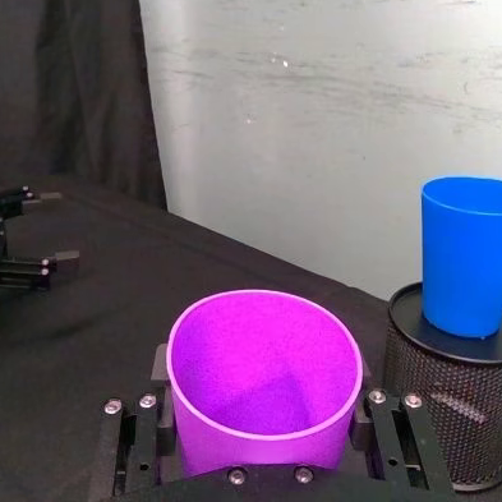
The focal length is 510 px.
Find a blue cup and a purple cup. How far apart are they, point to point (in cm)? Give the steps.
Blue cup: at (479, 221), depth ≈ 25.7 cm
Purple cup: at (263, 364), depth ≈ 16.4 cm
Gap across the image ≈ 12.6 cm
Depth gap = 25.7 - 16.4 = 9.3 cm
Straight-line distance = √(gap across the image² + depth gap²) = √(12.6² + 9.3²) = 15.7 cm
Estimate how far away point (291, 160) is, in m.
0.903
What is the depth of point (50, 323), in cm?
47.1
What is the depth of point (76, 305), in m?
0.498
